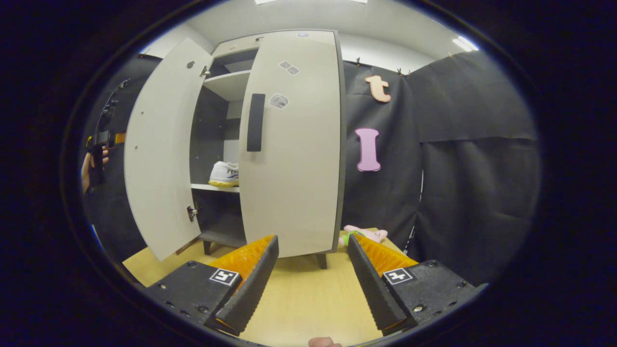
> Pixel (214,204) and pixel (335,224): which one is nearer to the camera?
pixel (335,224)
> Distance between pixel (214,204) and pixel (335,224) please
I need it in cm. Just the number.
50.4
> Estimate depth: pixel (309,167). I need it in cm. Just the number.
37.9
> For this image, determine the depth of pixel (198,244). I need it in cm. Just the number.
50.1
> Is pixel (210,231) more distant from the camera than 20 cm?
yep
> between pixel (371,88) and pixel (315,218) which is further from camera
pixel (371,88)
